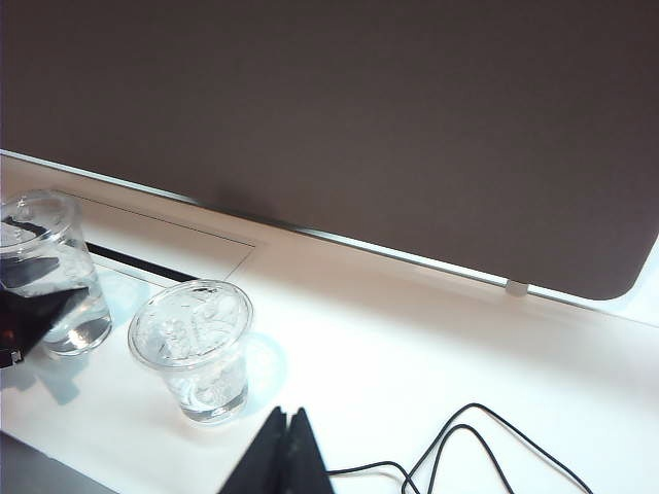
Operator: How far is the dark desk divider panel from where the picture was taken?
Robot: Depth: 16.5 inches.
